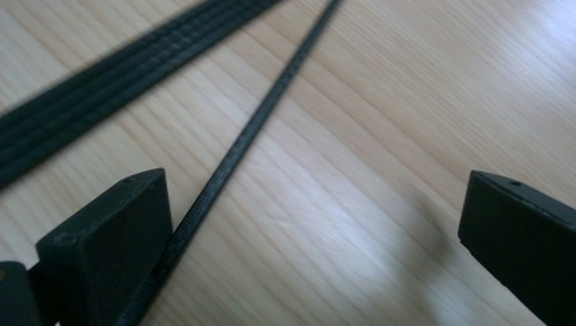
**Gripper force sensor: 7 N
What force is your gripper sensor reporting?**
My gripper force sensor is reporting 7 N.

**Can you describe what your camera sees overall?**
I see a light surface with a wood grain, with long, dark, straight pieces lying across it. One is narrow and runs diagonally near the middle, while a wider dark piece or group crosses the upper left. The dark fingers of my gripper show at the lower left and the right edge.

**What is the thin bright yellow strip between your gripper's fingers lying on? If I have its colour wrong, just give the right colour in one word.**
Black

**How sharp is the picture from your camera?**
It is rather soft and blurry, especially toward the top.

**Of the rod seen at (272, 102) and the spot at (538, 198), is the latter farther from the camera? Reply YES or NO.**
NO

